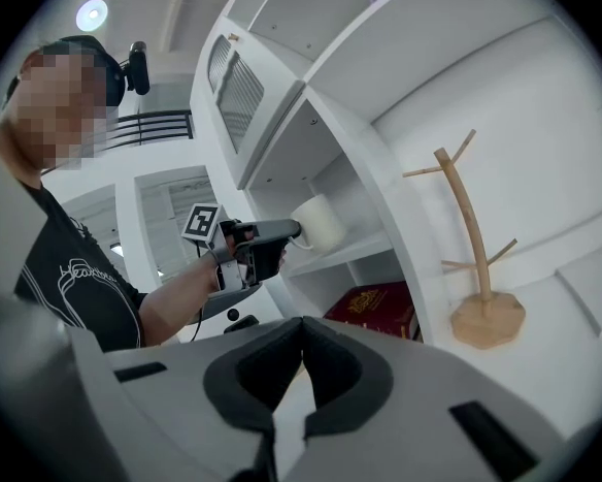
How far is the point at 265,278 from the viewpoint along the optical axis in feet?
0.91

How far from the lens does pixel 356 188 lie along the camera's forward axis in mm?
418

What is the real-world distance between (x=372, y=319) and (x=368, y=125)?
1.341 ft

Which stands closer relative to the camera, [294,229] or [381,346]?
[381,346]

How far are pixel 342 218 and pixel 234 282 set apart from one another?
1.225 feet

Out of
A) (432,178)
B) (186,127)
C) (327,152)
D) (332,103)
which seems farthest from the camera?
(186,127)

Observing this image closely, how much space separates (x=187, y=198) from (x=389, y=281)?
2.75 meters

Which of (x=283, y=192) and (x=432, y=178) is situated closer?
(x=432, y=178)

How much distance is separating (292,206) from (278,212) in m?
0.05

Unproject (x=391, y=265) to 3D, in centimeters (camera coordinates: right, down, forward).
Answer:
(24.2, 6.6, 38.1)

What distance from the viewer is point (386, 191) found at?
171mm

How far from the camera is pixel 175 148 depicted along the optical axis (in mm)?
1302

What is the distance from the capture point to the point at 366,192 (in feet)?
1.31

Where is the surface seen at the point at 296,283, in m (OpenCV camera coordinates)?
(-0.011, 0.102, 0.369)

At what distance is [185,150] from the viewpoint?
1.36 m

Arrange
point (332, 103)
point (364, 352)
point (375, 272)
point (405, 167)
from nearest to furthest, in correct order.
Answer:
1. point (364, 352)
2. point (332, 103)
3. point (405, 167)
4. point (375, 272)

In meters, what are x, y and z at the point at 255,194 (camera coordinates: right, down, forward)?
(-0.117, -0.119, 0.383)

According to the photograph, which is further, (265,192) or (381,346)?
(265,192)

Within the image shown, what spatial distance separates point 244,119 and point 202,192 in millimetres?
2443

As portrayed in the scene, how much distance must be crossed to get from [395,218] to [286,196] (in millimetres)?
329

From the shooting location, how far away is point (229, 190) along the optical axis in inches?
44.47

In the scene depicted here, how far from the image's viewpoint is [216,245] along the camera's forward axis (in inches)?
8.22

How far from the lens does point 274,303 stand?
752mm
